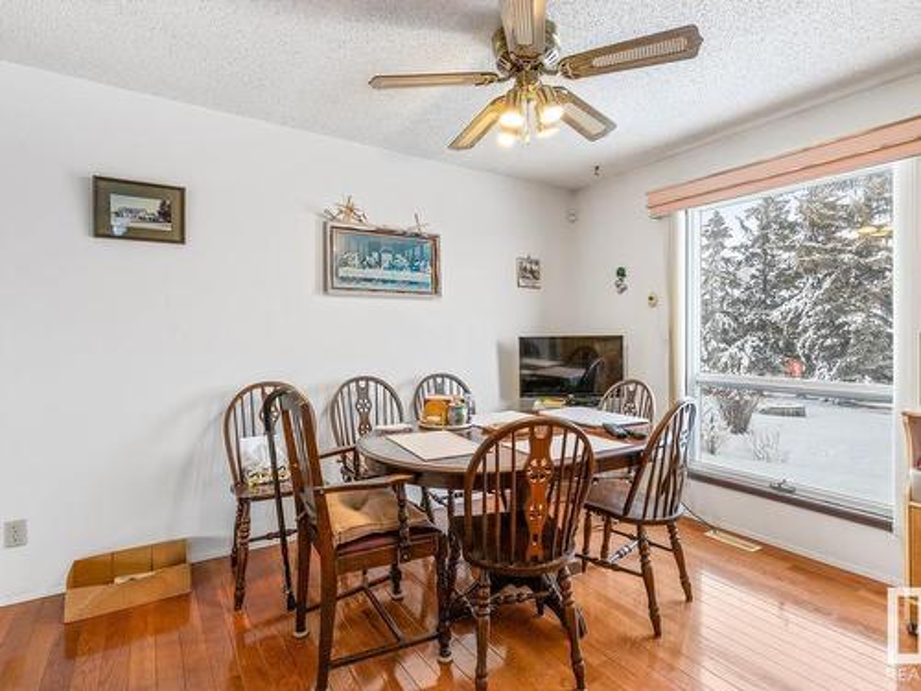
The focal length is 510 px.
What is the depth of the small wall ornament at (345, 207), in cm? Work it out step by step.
Opposite edges: (323, 214), (366, 215)
Real span ~ 26.8 cm
Apparent span = sqrt((366 - 323)**2 + (215 - 214)**2) = 43 px
Depth = focal length * real span / apparent span = 510 * 26.8 / 43 = 317.9 cm
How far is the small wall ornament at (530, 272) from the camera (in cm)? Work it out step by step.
Opposite edges: (528, 255), (528, 289)
Real span ~ 26.2 cm
Apparent span = 289 - 255 = 34 px
Depth = focal length * real span / apparent span = 510 * 26.2 / 34 = 393.0 cm
